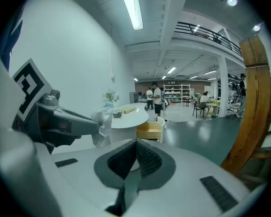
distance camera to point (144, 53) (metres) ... 2.22
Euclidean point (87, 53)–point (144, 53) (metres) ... 2.51
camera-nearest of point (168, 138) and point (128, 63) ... point (168, 138)
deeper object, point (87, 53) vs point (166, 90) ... point (166, 90)
